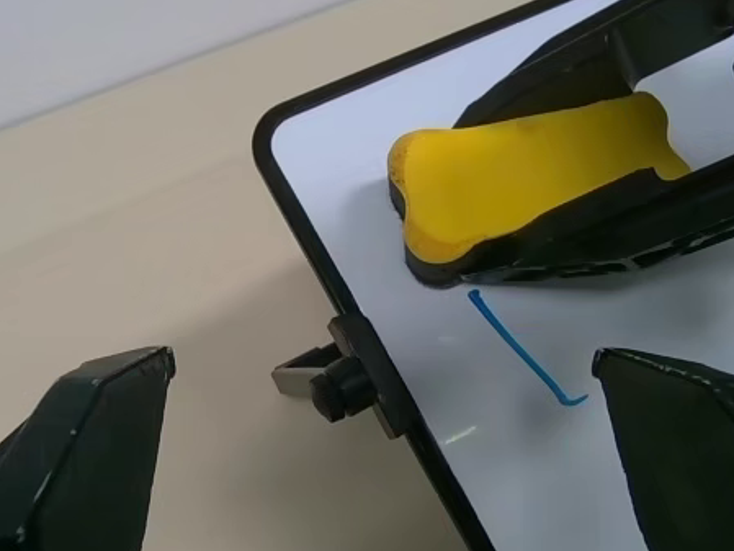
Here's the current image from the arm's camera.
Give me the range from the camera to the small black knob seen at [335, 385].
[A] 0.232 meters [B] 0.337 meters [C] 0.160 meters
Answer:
C
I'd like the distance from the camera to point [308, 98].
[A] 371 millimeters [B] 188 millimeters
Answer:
B
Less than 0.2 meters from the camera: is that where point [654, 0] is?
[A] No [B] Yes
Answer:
B
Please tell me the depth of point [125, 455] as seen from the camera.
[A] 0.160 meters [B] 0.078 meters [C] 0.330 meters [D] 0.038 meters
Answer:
B
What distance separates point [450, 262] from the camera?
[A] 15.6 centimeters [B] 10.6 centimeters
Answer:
A
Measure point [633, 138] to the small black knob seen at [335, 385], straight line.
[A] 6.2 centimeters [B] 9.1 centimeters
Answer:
B
